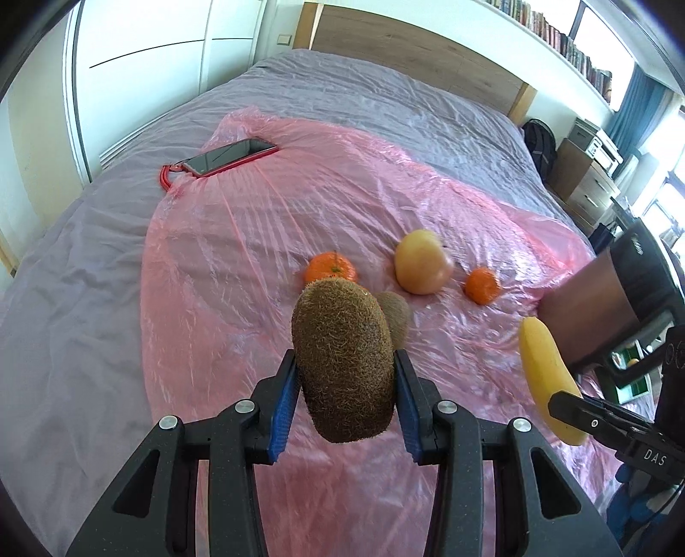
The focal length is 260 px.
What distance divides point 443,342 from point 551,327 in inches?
8.64

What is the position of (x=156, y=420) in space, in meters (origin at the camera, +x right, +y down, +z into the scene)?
(-0.125, 0.088, 0.127)

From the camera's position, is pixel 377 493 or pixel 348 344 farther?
pixel 377 493

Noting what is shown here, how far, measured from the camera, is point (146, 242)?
20.0 cm

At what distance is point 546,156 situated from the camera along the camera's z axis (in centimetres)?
119.9

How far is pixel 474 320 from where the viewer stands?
0.26 metres

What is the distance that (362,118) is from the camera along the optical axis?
54.6cm

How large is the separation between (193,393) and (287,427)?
109 mm

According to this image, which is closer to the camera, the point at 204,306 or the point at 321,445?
the point at 321,445

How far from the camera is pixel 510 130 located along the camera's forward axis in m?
1.05

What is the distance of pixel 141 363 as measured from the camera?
0.15m

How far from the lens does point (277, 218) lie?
26.1 centimetres

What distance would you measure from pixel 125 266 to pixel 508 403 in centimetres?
39.9

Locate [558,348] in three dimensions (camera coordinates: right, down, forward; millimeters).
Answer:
(309, 86, 276)

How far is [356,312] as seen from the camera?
9.4 centimetres

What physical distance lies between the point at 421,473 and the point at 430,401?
4.97 inches

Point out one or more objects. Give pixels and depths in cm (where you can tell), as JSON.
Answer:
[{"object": "wooden headboard", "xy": [427, 47]}, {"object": "grey bed", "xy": [385, 99], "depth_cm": 82.2}, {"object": "brown kiwi", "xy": [342, 356], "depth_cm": 8.8}, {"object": "pink plastic sheet", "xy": [257, 257], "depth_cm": 22.9}, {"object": "red case", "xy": [231, 157], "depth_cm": 34.2}]

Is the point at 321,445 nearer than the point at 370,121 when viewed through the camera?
Yes
